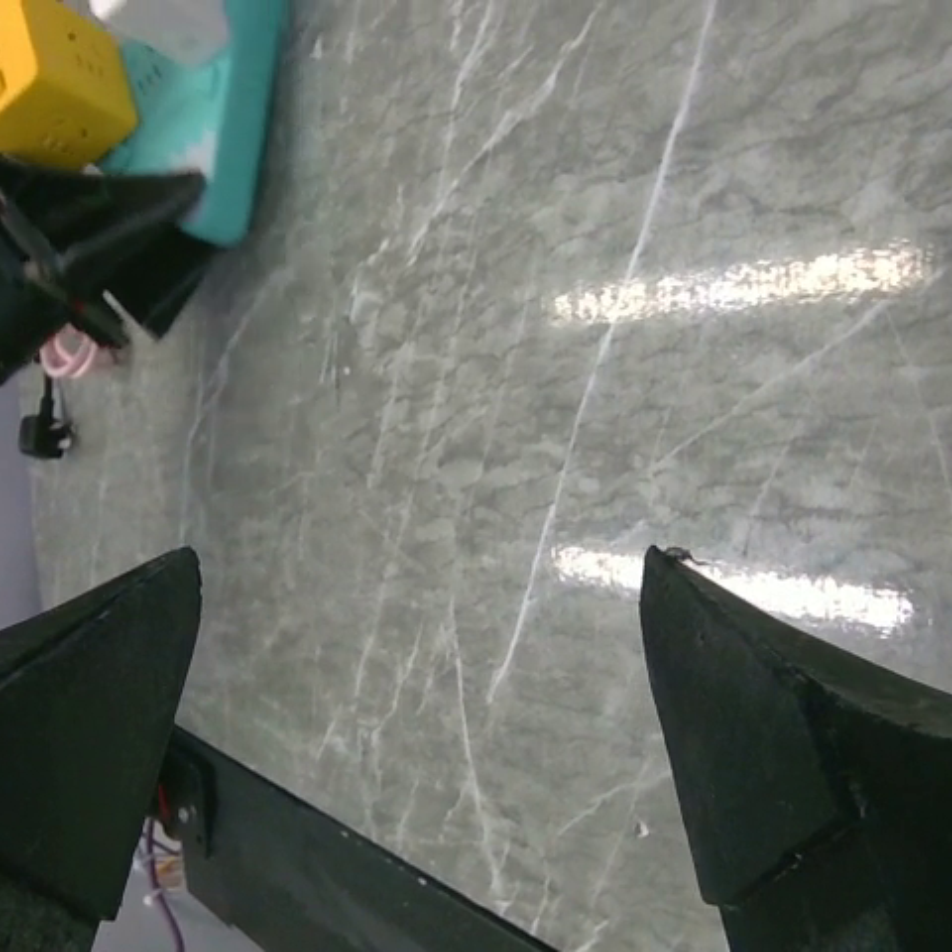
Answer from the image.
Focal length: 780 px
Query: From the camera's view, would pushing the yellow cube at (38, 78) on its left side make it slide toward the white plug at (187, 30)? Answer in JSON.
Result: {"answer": "yes"}
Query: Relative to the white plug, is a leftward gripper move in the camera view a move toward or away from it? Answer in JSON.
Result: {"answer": "toward"}
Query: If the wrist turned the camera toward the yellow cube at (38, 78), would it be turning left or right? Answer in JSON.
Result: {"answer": "left"}
